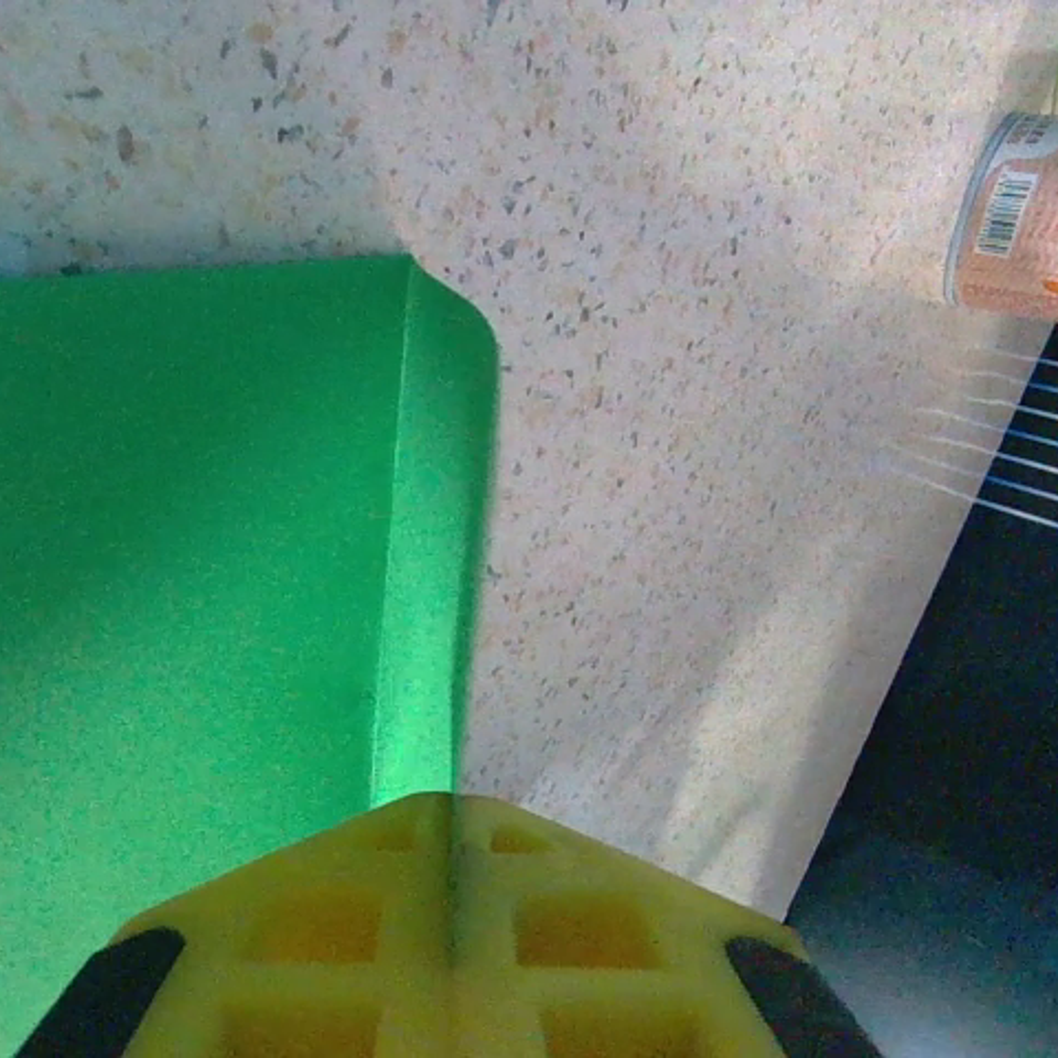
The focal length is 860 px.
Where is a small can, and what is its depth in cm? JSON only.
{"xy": [1048, 236], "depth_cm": 30.8}
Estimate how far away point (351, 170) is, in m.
0.115
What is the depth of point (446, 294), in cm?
13.6
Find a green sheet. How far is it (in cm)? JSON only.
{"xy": [109, 552], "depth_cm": 10.6}
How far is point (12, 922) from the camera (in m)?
0.114
